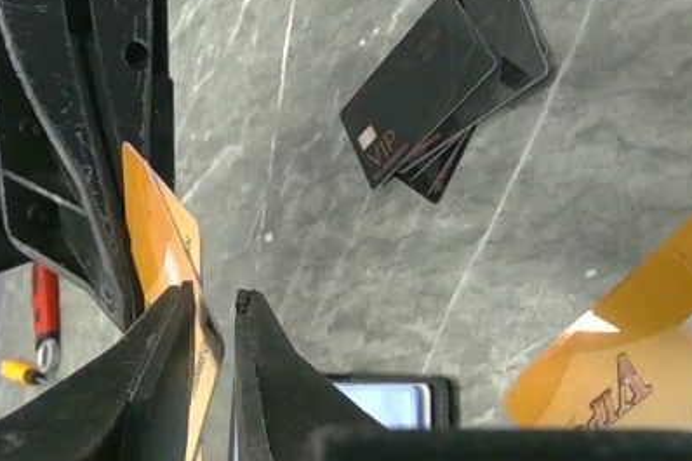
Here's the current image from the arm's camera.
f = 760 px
[request] If you crop this photo from the top edge downward, is the orange-tan card marked VIP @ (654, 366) the last of the two to be cut away, compared with the black VIP card @ (440, 63)?
[reply] yes
[request] If the robot collected items in top-down order as shown in the photo, which of the orange-tan card marked VIP or the black VIP card @ (440, 63) would be collected earlier?
[reply] the black VIP card
[request] If the black VIP card @ (440, 63) were moved halfway toward the orange-tan card marked VIP, would it then be right of the orange-tan card marked VIP in the camera's view?
[reply] no
[request] To shift the view from the black VIP card @ (440, 63) toward the orange-tan card marked VIP, should the camera pan right or left?
[reply] right
